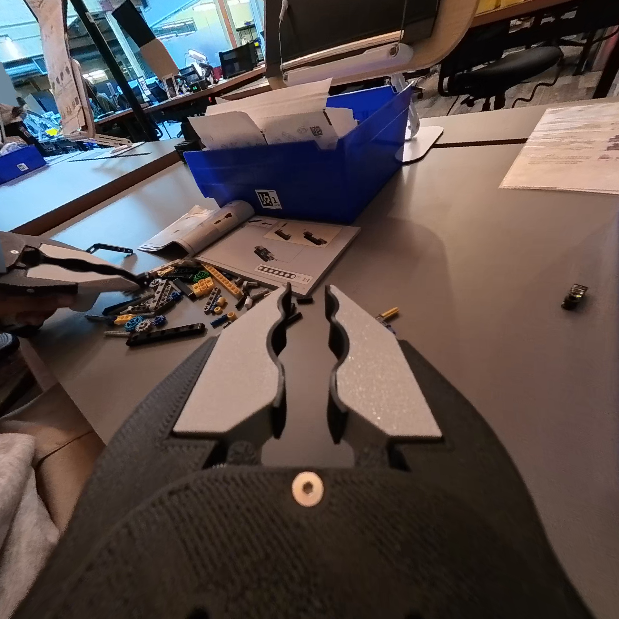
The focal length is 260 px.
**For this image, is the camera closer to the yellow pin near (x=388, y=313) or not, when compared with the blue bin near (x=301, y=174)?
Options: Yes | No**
Yes

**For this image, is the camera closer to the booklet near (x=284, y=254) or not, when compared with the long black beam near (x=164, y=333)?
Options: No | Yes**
No

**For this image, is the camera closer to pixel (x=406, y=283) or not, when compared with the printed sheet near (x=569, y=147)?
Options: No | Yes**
Yes

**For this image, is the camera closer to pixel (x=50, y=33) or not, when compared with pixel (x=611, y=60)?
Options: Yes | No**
Yes

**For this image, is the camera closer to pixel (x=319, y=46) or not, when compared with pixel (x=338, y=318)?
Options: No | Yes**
No

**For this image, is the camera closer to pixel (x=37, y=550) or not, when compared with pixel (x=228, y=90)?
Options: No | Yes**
Yes

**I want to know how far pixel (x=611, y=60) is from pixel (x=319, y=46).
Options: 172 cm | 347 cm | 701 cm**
172 cm

